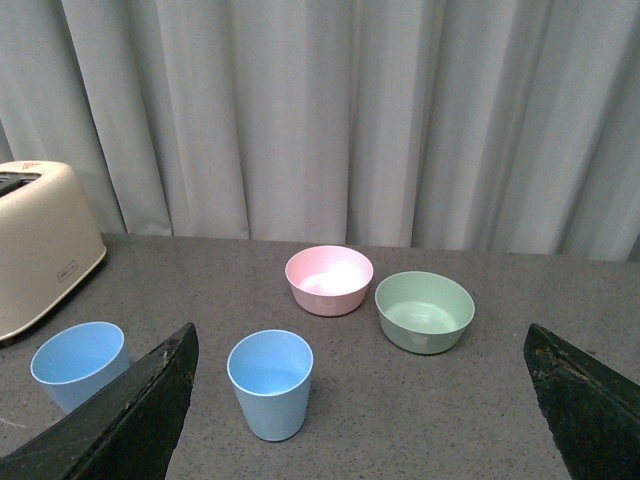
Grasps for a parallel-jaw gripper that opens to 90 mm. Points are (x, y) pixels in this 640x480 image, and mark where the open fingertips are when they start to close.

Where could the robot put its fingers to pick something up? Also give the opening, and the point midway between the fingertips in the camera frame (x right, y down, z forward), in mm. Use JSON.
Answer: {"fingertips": [[223, 388], [319, 375]], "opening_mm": 90, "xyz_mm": [-45, 128, 371]}

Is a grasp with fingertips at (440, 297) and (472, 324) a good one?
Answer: No

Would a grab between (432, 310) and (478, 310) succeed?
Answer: Yes

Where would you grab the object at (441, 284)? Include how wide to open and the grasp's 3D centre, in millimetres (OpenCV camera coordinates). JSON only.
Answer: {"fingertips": [[437, 321], [489, 331]], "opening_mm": 61, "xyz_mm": [174, 100, 486]}

